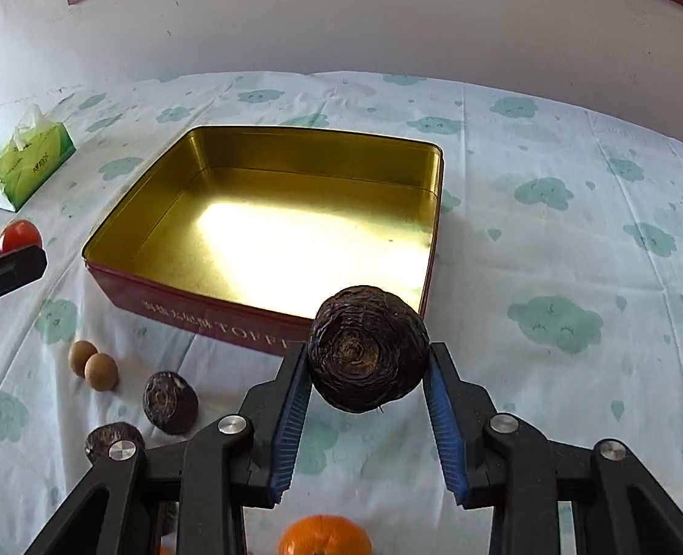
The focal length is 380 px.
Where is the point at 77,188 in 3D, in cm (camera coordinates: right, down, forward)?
(-32.3, -10.1, 36.6)

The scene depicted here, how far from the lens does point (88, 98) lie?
573 mm

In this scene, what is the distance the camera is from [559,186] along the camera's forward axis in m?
0.315

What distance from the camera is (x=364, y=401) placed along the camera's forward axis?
108 millimetres

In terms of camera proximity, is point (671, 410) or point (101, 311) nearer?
point (671, 410)

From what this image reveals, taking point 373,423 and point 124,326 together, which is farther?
point 124,326

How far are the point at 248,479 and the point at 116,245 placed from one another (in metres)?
0.262

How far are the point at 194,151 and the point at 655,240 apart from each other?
17.97 inches

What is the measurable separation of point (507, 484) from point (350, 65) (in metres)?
0.676

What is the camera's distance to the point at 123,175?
1.213ft

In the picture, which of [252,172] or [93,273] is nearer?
[93,273]

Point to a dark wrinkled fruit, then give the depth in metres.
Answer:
[367, 348], 0.109 metres

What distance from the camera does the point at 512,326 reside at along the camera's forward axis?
0.227 meters

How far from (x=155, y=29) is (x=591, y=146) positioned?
0.849m

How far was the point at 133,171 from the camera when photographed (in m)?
0.372

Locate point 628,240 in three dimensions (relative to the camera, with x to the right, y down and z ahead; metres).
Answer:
(0.259, -0.030, 0.266)

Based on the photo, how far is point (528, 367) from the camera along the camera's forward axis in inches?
8.16

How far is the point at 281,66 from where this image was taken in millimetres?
627
